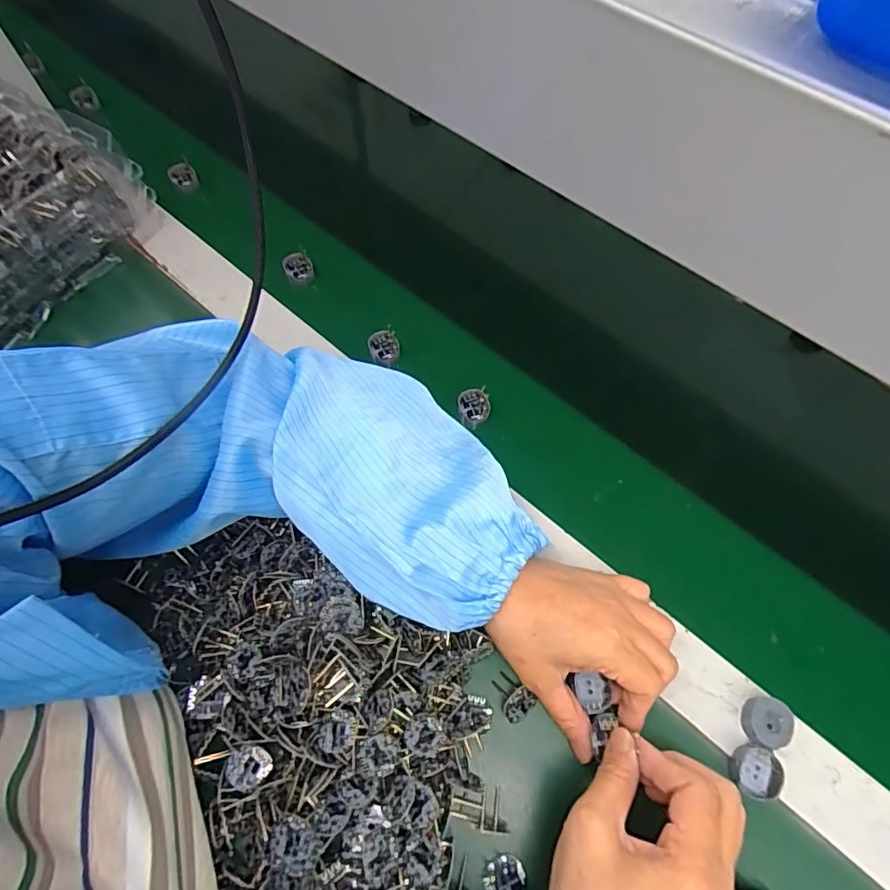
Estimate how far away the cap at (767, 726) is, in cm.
32.9
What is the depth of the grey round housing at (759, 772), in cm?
31.9
